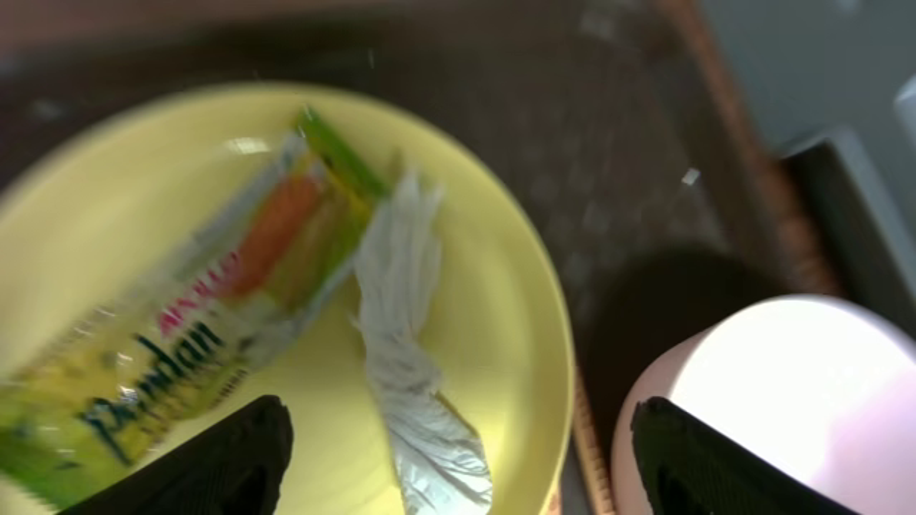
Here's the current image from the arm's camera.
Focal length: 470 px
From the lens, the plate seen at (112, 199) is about 0.145 m away.
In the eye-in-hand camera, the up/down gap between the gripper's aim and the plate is 0.025 m up.
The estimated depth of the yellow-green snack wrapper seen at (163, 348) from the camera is 0.143 m.
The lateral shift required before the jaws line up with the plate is 0.110 m left.
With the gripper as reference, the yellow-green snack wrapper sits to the left.
